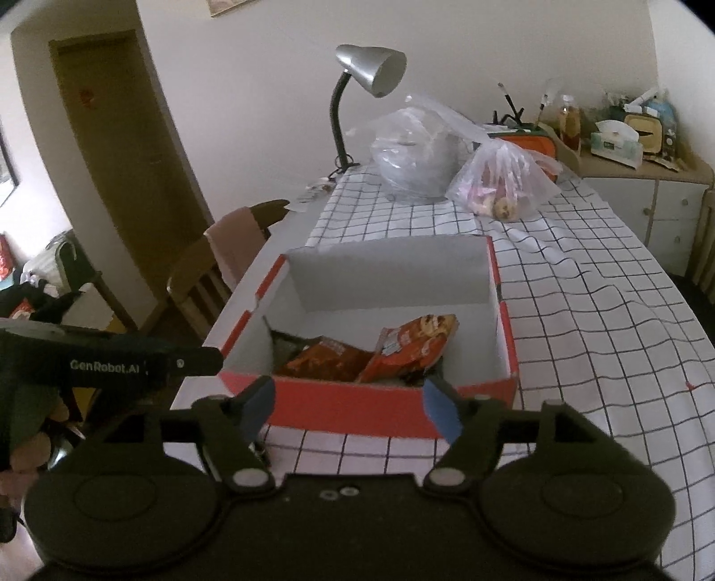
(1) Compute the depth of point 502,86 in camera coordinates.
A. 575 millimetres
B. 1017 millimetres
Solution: A
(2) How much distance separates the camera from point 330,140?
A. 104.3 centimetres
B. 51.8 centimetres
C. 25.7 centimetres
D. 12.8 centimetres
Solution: A
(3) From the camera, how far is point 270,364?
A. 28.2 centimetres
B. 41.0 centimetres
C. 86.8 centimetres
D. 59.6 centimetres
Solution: B
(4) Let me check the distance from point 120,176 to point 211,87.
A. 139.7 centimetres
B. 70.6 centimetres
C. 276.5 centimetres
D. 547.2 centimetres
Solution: A
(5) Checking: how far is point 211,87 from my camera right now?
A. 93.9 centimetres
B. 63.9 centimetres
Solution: A
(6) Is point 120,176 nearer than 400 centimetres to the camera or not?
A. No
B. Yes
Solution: B
